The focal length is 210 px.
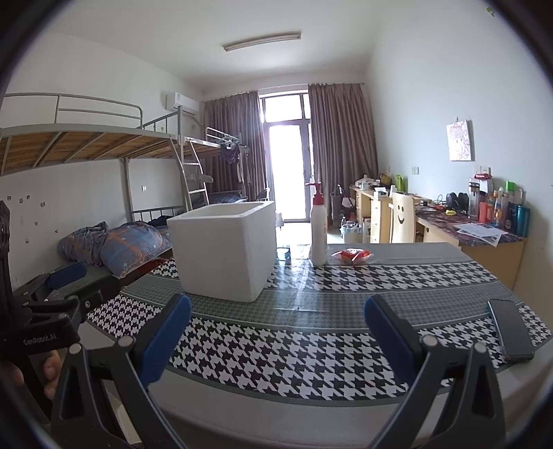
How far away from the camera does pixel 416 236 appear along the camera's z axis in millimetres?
1020

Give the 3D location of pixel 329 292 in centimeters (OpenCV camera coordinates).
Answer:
(10.0, 11.0, 38.6)

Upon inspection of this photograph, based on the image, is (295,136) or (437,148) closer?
(437,148)

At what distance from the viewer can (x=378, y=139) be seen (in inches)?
123.06

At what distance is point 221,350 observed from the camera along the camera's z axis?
25.6 centimetres

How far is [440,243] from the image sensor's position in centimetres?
56.0

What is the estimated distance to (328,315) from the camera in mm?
322

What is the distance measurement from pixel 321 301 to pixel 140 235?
4.701 feet

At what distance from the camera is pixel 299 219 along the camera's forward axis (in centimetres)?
418.5

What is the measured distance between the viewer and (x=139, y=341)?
0.211 feet

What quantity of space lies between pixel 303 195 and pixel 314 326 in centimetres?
389.3

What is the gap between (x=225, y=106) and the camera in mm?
3672

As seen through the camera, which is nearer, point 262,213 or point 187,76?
point 262,213

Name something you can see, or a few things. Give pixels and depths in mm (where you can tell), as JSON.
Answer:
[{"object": "white pump bottle", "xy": [318, 231], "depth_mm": 483}, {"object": "black phone", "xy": [511, 330]}, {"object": "houndstooth-clothed table", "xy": [293, 349], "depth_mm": 255}, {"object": "white foam box", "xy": [224, 250], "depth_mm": 349}]

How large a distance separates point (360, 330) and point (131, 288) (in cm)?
50.4

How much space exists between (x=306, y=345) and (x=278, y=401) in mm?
97

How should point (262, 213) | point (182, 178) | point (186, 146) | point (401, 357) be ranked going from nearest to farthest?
point (401, 357)
point (262, 213)
point (182, 178)
point (186, 146)

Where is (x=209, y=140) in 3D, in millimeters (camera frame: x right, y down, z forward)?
(-968, -1354, 2717)
